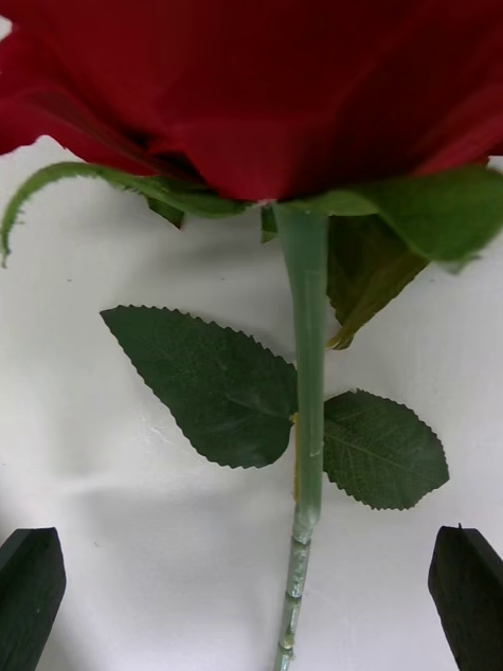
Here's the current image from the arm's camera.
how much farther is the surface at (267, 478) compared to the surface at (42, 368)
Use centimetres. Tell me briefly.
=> Roughly 2.2 centimeters farther from the camera.
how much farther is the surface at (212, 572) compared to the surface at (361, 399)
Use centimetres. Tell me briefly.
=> Roughly 2.1 centimeters farther from the camera.
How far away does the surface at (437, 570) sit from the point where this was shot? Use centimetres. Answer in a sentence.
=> I'd say 10.1 centimeters.
